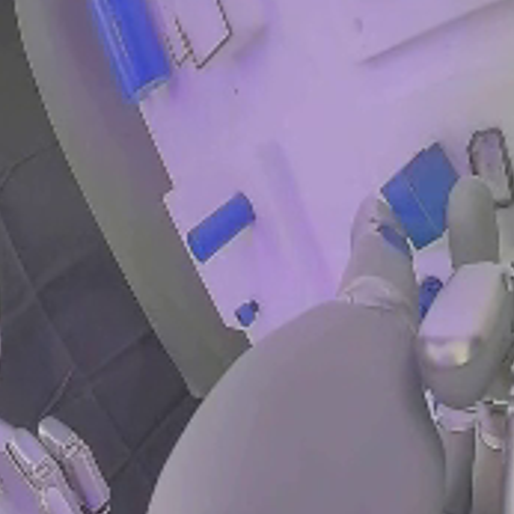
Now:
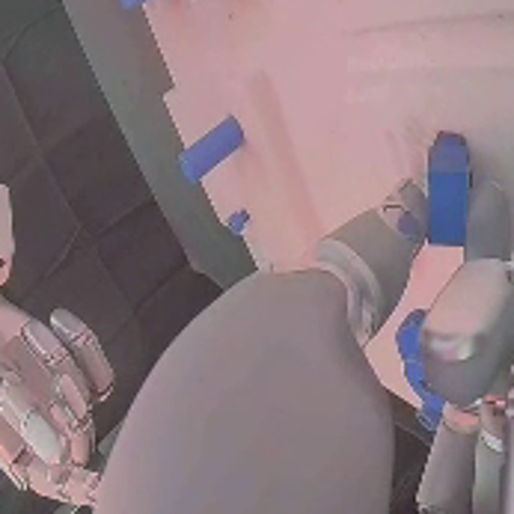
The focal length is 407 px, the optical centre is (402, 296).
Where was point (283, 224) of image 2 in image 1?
[296, 297]
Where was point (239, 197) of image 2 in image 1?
[246, 285]
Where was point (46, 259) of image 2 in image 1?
[38, 401]
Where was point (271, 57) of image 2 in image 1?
[282, 119]
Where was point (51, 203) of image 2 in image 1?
[47, 342]
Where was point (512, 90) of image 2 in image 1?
out of view
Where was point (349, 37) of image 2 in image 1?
[367, 69]
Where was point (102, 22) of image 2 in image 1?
[95, 139]
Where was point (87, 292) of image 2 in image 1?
[86, 434]
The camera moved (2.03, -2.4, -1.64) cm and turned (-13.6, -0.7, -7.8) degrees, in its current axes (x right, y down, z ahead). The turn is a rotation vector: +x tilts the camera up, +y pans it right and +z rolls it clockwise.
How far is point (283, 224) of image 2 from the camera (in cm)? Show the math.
In image 1: (296, 297)
Lens distortion: too large to triangulate
Depth by eye ≈ 25.4 cm
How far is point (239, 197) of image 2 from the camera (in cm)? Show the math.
In image 1: (246, 285)
Lens distortion: too large to triangulate
Depth by eye ≈ 27.8 cm
